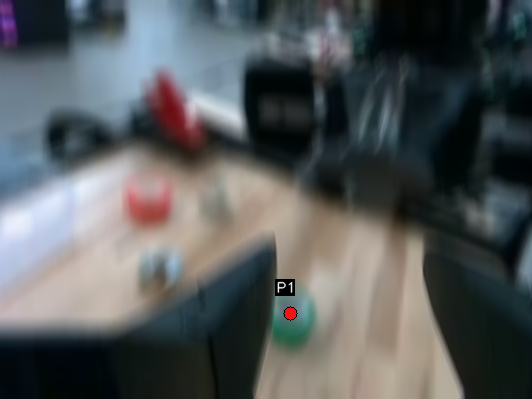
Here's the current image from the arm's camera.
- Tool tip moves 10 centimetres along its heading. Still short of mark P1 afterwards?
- yes
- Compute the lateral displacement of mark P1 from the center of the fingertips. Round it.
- 4 centimetres to the left
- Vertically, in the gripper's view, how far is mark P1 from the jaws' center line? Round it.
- 21 centimetres down
